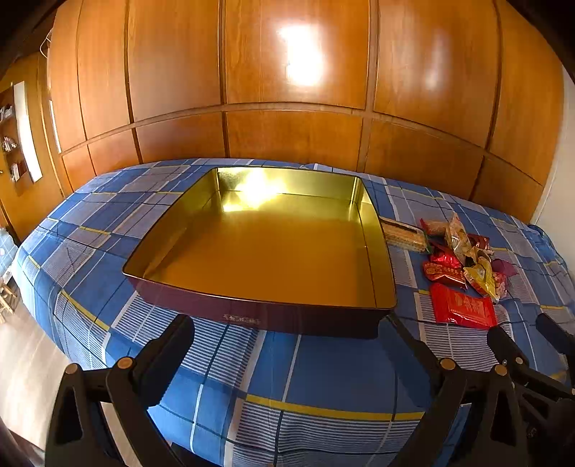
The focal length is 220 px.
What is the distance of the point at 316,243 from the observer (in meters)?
0.30

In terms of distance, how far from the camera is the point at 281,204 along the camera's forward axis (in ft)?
1.24

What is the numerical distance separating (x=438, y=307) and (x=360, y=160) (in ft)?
1.46

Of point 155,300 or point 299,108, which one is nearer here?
point 155,300

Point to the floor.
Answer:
[29,359]

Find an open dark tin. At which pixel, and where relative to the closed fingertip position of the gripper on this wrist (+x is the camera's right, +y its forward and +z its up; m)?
(258, 316), offset (-0.023, 0.055, -0.023)

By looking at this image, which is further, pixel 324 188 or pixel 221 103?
pixel 221 103

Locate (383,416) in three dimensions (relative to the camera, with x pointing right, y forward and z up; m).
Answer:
(0.083, 0.134, -0.141)

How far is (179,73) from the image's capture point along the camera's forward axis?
434 millimetres

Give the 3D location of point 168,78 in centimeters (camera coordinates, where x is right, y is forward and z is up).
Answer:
(-35.6, 44.4, 52.0)

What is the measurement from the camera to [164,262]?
267 millimetres

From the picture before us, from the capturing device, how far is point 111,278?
0.25m

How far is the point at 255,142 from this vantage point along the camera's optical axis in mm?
558

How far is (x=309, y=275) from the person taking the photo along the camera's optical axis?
26.2 cm

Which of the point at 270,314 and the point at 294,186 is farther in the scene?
the point at 294,186

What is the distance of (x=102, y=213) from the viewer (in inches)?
15.45

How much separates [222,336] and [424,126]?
628 mm

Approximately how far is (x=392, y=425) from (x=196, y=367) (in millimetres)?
183

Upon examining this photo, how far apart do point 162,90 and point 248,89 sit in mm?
294
